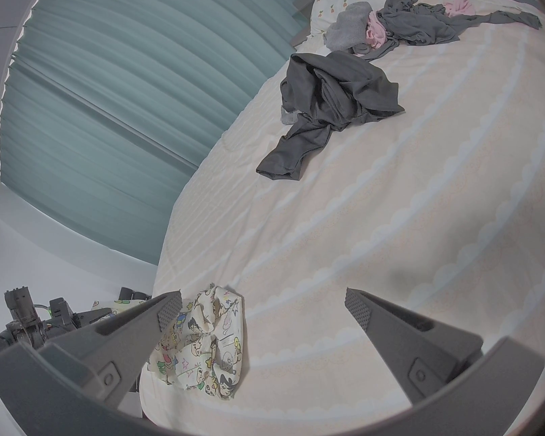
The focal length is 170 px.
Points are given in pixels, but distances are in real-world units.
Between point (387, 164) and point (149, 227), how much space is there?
2218 mm

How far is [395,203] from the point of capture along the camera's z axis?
179mm

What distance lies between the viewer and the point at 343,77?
0.692 feet

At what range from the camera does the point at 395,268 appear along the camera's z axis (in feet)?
0.51

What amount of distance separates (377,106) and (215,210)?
527 mm

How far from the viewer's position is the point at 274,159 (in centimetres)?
36.4

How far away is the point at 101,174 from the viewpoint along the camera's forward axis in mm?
1186

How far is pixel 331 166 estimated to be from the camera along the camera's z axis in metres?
0.27

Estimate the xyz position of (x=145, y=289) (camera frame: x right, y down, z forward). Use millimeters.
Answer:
(-1617, 949, 1850)

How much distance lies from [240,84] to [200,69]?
0.33 m

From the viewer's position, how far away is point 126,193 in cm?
141.0

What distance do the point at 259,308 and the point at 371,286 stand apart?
0.17 metres

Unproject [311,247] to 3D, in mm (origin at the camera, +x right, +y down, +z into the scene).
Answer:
(54, 41, 242)

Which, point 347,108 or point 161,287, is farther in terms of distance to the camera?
point 161,287

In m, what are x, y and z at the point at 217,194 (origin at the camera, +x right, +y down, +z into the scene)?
(-0.201, -0.085, 0.623)

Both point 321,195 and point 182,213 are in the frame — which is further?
point 182,213

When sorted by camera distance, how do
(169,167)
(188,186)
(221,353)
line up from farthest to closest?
1. (169,167)
2. (188,186)
3. (221,353)

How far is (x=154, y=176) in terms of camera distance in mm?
1399

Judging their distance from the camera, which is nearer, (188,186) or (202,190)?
(202,190)

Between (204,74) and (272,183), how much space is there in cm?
125.7

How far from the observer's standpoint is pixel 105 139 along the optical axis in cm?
101.8

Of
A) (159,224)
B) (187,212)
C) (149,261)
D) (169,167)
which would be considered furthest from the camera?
(149,261)

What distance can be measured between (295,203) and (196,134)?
1.35m
